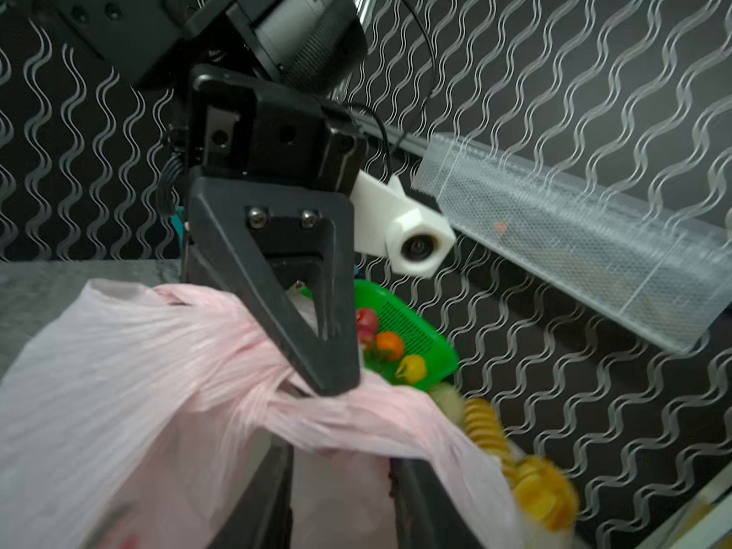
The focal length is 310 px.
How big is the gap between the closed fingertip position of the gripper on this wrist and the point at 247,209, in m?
0.081

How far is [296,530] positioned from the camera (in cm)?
17.1

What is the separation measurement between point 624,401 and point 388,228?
521mm

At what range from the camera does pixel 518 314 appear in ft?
1.878

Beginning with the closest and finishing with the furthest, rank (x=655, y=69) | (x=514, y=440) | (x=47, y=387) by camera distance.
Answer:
(x=47, y=387) < (x=655, y=69) < (x=514, y=440)

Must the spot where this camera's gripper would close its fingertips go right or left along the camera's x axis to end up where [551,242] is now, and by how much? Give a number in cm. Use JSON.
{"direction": "right", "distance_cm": 24.1}

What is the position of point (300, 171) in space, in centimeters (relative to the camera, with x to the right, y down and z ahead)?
(-2.9, -4.2, 13.2)

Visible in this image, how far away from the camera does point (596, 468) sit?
1.677 ft

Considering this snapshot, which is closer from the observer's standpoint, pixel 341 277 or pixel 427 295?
pixel 341 277

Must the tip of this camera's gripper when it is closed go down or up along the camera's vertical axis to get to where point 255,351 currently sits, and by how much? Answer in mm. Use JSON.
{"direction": "up", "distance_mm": 25}

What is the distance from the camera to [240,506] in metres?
0.063

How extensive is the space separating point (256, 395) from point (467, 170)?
46.2 cm

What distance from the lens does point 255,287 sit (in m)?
0.098

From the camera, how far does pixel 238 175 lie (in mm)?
118

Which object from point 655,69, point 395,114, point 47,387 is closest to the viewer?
point 47,387

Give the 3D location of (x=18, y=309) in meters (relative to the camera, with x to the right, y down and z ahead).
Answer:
(-0.482, 0.046, 0.392)

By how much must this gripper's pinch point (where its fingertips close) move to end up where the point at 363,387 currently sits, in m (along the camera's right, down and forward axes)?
(0.007, -0.014, 0.004)

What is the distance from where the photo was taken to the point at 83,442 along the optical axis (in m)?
0.075

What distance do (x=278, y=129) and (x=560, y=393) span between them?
1.960 ft

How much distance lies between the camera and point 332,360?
0.099 metres

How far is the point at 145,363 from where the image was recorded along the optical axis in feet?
0.277

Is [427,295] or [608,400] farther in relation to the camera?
[427,295]

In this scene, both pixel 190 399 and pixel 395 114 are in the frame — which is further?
pixel 395 114

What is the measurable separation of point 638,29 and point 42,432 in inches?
27.84

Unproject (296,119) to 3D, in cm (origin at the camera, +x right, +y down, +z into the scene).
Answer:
(-2.8, -5.7, 11.8)

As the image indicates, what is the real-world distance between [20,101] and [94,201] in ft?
0.555

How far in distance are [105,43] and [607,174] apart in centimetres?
59.8
